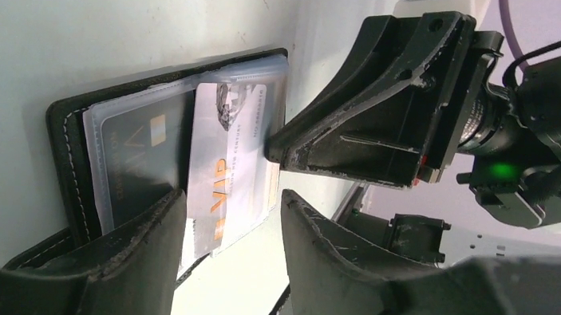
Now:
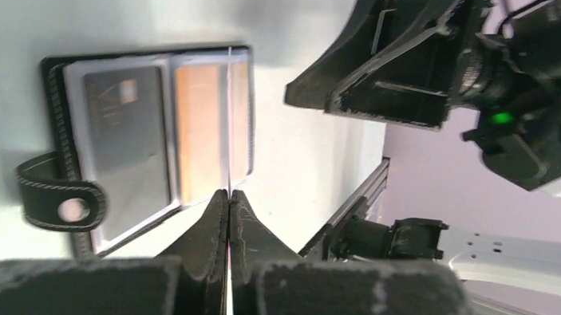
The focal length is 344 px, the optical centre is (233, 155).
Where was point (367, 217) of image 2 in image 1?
[362, 207]
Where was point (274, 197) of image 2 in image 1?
hidden
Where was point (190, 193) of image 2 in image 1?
[219, 238]
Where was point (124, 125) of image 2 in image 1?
[151, 176]
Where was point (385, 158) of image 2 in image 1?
hidden
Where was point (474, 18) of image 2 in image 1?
moved
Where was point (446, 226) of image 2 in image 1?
[448, 226]
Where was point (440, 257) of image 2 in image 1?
[441, 260]
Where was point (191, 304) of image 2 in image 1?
on the gripper
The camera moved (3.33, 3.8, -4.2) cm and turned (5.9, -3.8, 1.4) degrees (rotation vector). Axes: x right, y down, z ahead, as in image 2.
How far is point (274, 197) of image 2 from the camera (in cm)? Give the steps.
Same point in image 1: hidden, so can't triangulate
Depth ≈ 35.0 cm
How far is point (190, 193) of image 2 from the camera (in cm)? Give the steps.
Same point in image 1: (219, 238)
Lens distortion: small
Without the rotation = (219, 238) rotated by (-5.9, 3.8, -1.4) degrees = (244, 277)
Shift in y = 277 - 193 = 84 px
Pixels from centre = 277 - 155 = 122 px
Depth = (focal length · move down - pixels from centre · move ahead) / shift = (344 · 3.8 - 122 · (-4.2)) / 84 = (1307.2 - (-512.4)) / 84 = 1819.6 / 84 = 21.7 cm
